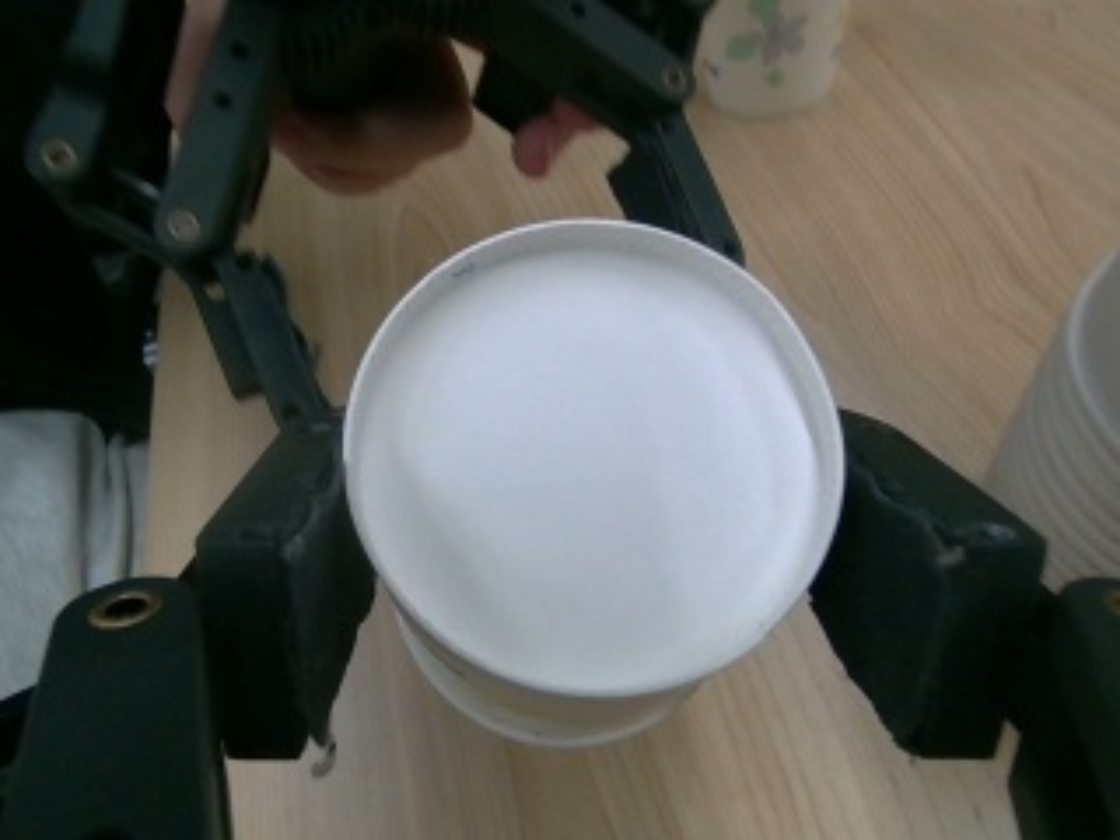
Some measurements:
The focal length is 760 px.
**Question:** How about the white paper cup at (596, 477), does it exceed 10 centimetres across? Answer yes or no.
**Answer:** No.

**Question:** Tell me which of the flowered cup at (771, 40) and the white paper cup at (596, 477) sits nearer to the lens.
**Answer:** The white paper cup, by the look of it.

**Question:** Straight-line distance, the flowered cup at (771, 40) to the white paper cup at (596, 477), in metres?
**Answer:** Roughly 0.273 metres.

